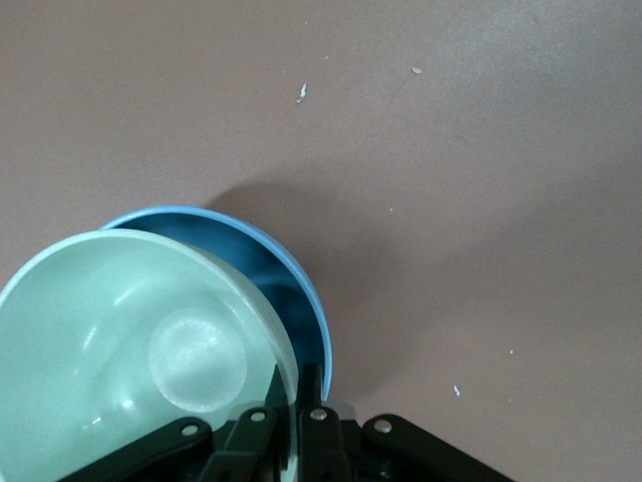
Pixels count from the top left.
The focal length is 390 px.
[request] What distance separates the green bowl seen at column 131, row 351 from the camera?
[reply] 19.7 cm
[request] What distance separates the blue bowl seen at column 290, row 275 from the camera?
[reply] 20.7 cm
[request] What distance separates the surface at column 274, row 30 from the camera?
[reply] 19.9 cm
[request] What distance separates the surface at column 536, row 217 from the camera?
[reply] 20.1 cm
